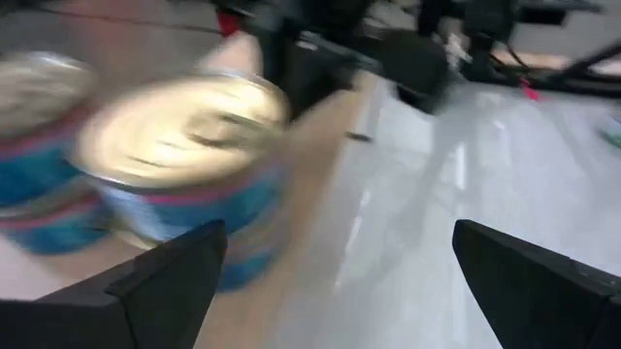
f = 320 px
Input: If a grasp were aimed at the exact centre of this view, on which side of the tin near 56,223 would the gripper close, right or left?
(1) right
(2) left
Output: 1
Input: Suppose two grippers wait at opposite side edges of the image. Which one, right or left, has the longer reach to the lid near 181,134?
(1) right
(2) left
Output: 1
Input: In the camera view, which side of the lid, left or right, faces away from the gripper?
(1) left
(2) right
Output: 1
